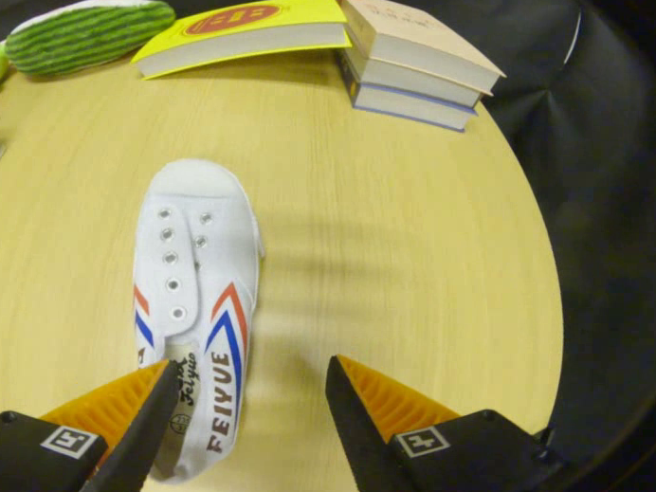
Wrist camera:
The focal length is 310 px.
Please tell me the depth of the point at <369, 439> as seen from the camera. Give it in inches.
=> Somewhere near 3.4 in.
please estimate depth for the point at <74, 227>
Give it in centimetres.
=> Depth: 19.4 cm.
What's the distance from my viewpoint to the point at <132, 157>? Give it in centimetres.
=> I'd say 24.1 cm.
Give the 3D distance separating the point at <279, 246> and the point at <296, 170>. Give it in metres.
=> Best guess: 0.093 m.
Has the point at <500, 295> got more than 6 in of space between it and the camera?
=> Yep.
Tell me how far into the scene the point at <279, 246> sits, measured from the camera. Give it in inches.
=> 9.5 in or so.
